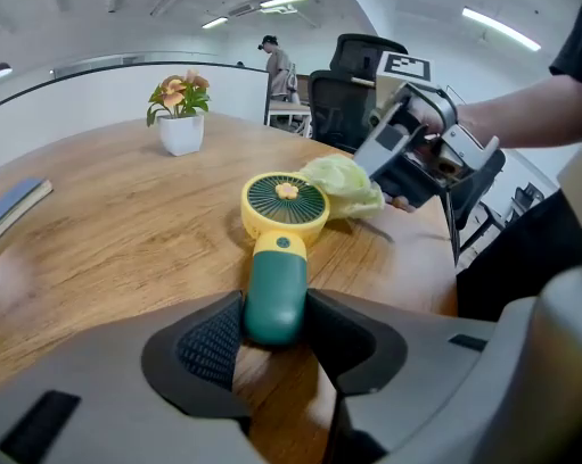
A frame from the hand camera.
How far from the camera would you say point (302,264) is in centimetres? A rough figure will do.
11 centimeters
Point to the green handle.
(275,288)
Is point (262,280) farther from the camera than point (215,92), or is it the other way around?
point (215,92)
